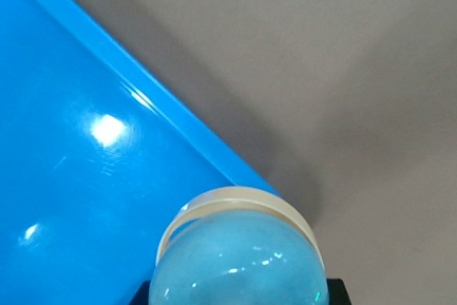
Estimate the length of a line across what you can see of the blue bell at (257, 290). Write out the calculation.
Real size: about 5.5 cm
Edge pixels: (150, 290), (327, 290)
Size in the image = 327 - 150 = 177 px
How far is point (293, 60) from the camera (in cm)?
23.5
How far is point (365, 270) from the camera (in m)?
0.269
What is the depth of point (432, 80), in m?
0.232
